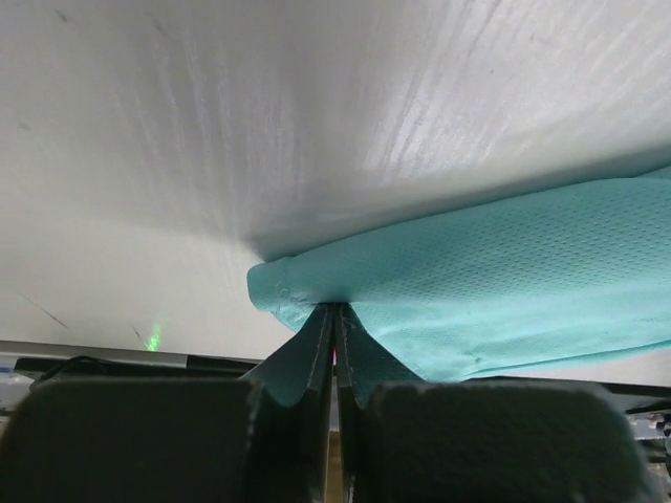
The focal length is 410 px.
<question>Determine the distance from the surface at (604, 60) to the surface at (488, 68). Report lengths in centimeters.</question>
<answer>2.1 cm</answer>
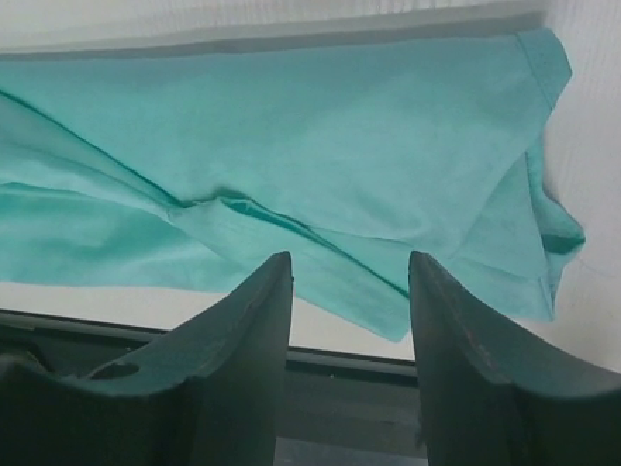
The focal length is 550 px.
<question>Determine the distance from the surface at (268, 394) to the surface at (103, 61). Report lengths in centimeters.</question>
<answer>23.3 cm</answer>
